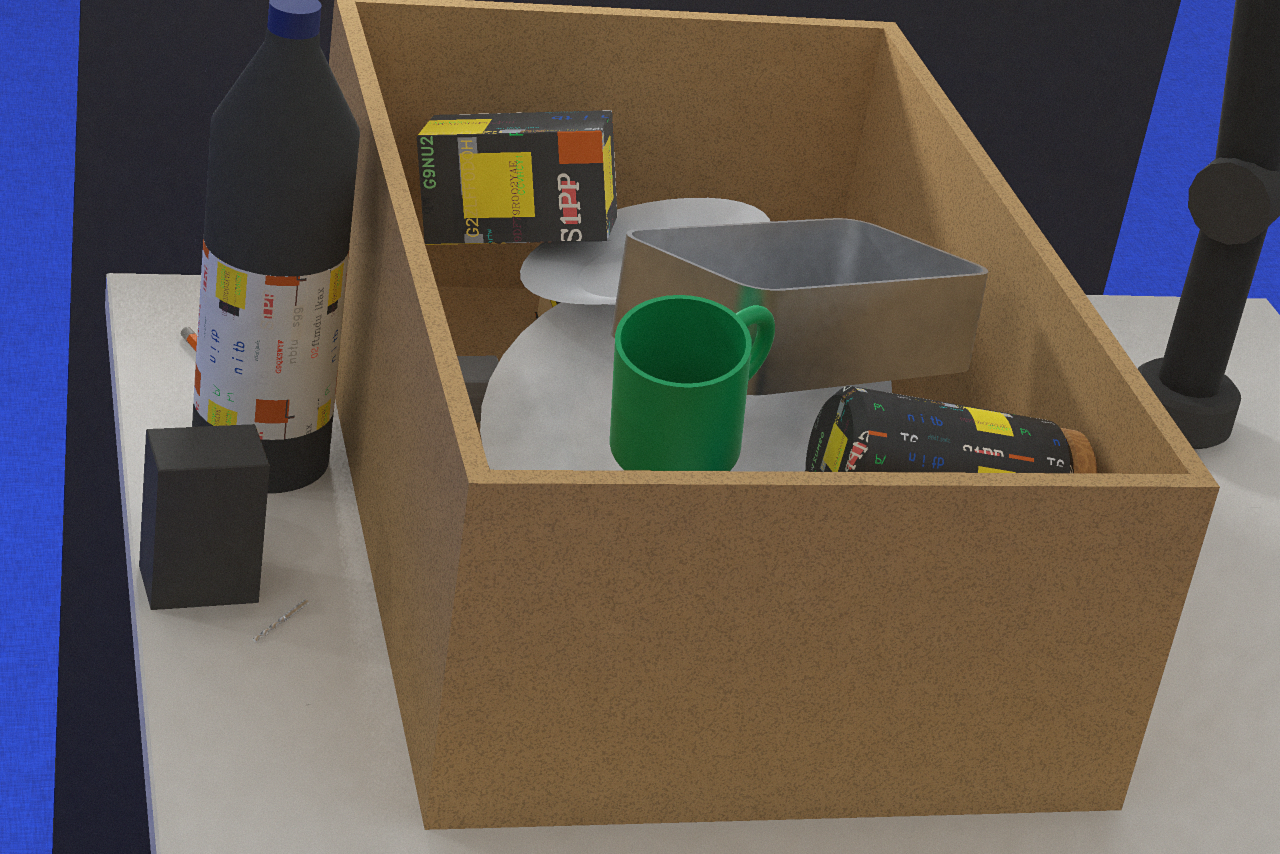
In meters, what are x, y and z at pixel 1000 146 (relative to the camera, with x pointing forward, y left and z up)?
(2.291, -0.315, 0.245)

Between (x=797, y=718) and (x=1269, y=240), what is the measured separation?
117.83 inches

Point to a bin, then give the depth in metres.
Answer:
(824,316), 1.511 metres

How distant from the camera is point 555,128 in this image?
173.2 centimetres

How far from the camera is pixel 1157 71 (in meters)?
2.283

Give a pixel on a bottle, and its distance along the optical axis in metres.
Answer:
[277,249], 1.550 metres

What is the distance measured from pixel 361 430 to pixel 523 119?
0.873ft

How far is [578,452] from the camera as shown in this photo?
5.438ft

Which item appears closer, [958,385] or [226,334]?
[226,334]

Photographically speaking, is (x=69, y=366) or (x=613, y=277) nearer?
(x=613, y=277)

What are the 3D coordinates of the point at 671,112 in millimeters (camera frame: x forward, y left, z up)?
(1857, -22, 223)

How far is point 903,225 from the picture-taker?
181.2cm

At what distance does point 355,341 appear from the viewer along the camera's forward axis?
1658 mm

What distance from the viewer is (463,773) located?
137.5cm

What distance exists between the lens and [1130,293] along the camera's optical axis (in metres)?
3.979

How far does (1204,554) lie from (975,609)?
401mm

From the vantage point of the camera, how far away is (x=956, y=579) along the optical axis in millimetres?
1373

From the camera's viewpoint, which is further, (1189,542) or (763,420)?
(763,420)

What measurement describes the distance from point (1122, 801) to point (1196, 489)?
21.2 centimetres
